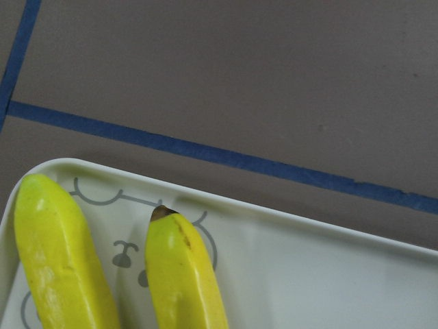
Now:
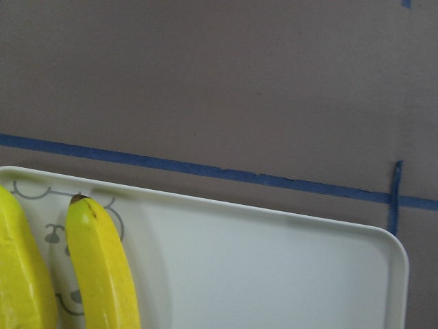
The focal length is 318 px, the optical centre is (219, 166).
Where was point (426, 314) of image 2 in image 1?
out of view
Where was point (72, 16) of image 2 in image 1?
out of view
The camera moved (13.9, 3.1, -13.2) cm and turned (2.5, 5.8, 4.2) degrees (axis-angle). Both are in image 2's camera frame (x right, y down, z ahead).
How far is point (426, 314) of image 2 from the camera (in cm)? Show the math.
Same point in image 1: out of view, so can't triangulate
Depth ≈ 29.3 cm
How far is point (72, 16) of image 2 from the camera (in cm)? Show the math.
Same point in image 1: out of view, so can't triangulate
Depth ≈ 30.5 cm
